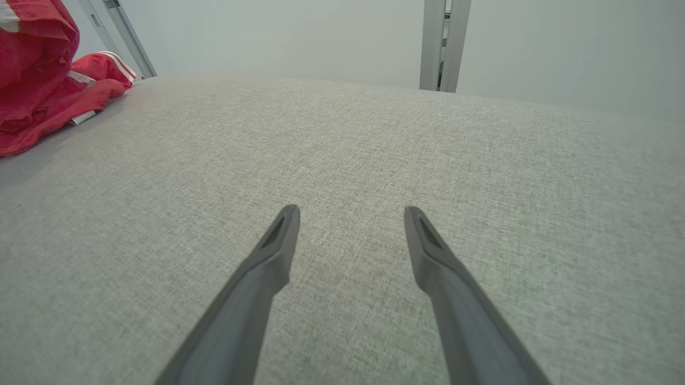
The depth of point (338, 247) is 12.7 cm.
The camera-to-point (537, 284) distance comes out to 10.3 cm.
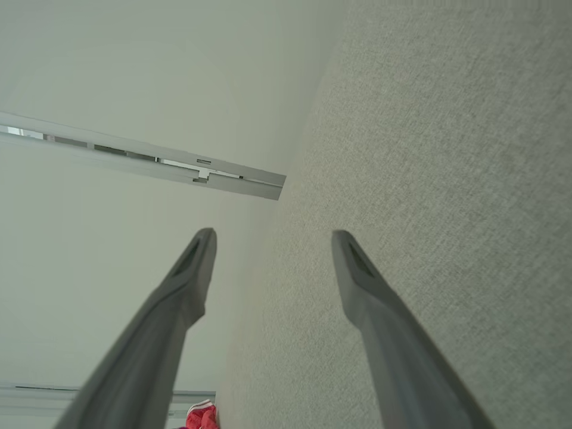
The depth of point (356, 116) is 26.3 cm.
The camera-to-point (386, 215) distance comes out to 20.4 cm.
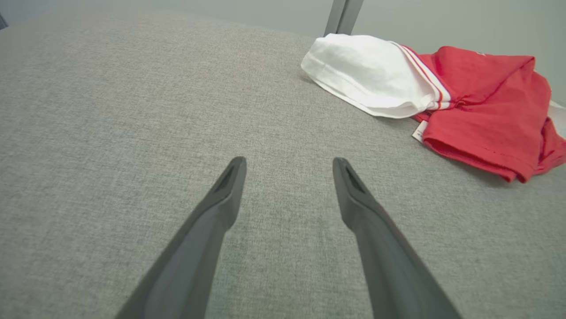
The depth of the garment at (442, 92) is 20.4 cm.
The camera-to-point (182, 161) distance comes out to 14.5 cm.
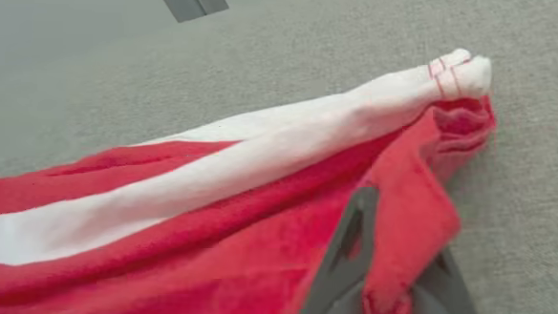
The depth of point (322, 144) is 15.4 cm.
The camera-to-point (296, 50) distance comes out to 25.9 cm.
